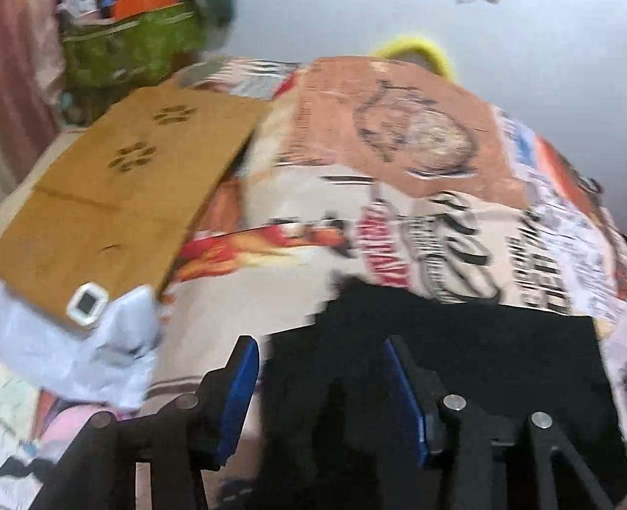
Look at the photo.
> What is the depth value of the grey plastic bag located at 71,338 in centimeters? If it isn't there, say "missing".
28cm.
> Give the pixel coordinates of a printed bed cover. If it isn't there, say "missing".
420,154
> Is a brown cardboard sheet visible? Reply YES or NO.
YES.
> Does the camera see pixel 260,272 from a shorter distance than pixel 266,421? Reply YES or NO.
NO.
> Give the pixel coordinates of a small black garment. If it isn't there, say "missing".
459,358
